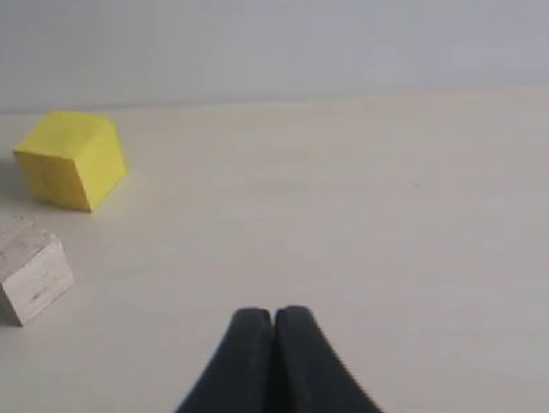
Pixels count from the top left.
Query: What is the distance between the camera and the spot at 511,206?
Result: About 53.2 cm from the camera.
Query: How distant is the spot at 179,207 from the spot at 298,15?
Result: Close to 21.0 cm.
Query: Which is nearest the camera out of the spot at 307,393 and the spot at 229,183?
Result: Going with the spot at 307,393.
